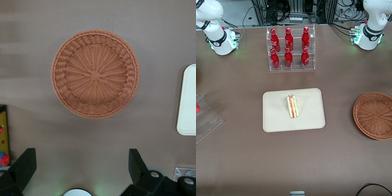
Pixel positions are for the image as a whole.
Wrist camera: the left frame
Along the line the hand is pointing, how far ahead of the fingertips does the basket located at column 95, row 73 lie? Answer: Approximately 42.7 centimetres.
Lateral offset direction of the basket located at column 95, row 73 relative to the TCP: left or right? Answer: Pretty sure it's right.
